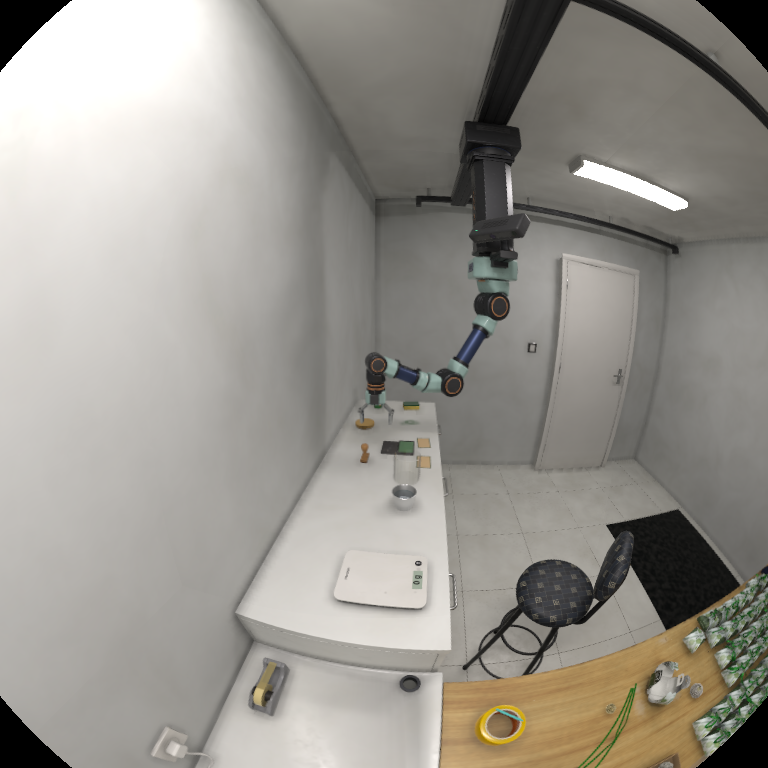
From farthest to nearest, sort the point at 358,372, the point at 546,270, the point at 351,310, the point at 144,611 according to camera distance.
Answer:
1. the point at 546,270
2. the point at 358,372
3. the point at 351,310
4. the point at 144,611

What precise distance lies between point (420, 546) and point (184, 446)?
657 mm

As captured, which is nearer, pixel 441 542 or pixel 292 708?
pixel 292 708

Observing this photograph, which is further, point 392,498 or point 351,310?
point 351,310

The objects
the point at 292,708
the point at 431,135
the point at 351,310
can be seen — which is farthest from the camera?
the point at 351,310

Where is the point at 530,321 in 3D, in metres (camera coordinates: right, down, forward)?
(1.277, -0.545, 2.349)

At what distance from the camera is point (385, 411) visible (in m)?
1.743

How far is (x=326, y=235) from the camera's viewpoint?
3.649 feet

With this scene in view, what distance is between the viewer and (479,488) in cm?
242.4

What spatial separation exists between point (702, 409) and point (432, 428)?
8.542 ft

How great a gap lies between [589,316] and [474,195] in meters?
1.882

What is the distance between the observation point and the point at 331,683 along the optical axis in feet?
1.478

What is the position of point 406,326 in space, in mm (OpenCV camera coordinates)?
(192, -490, 2503)

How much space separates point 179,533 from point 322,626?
1.215 feet

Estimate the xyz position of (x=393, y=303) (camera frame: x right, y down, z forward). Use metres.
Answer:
(0.080, -0.681, 2.460)

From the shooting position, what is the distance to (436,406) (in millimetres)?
2677

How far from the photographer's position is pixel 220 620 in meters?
0.438

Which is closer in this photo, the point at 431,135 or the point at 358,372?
the point at 431,135

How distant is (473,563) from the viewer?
162.7 cm

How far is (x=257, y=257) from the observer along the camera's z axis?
63.0 cm

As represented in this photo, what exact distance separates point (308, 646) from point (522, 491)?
7.641ft

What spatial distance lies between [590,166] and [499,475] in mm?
2570

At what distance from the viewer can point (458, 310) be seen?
7.903 feet
